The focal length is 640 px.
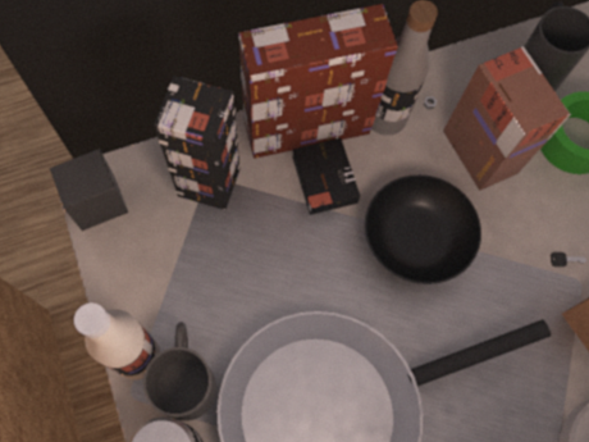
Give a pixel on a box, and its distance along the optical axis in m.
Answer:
(314,78), 0.753 m

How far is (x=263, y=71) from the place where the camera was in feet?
2.354

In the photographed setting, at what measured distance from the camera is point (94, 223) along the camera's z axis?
85.4 centimetres

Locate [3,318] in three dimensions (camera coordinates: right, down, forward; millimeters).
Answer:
(-526, 176, 1128)

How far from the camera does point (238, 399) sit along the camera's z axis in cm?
78.0

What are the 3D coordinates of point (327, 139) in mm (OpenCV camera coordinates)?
(45, -114, 908)

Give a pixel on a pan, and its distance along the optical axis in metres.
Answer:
[332,413], 0.788 metres

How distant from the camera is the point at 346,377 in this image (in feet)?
2.637

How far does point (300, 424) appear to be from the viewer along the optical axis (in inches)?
30.76

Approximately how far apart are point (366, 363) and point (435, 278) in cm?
13.9

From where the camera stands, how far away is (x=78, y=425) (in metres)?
1.374

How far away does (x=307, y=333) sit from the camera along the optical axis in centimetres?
81.1

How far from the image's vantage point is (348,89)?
795mm

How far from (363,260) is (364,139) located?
181mm
